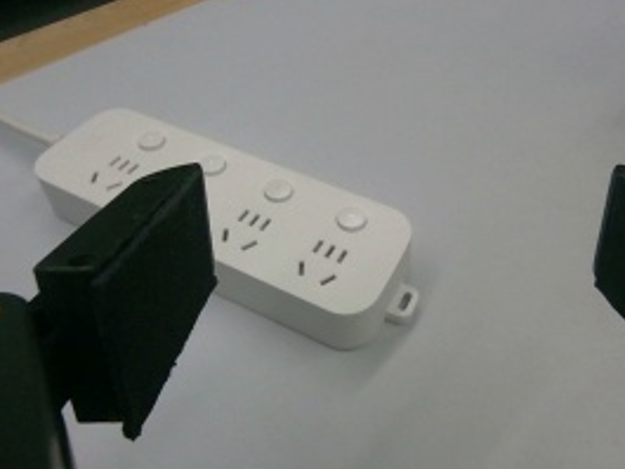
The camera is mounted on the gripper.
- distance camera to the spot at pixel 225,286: 25.5 cm
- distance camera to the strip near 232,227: 25.3 cm
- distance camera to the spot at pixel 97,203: 26.8 cm
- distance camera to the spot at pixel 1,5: 178.2 cm
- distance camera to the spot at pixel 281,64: 40.2 cm
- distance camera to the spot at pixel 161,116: 36.5 cm
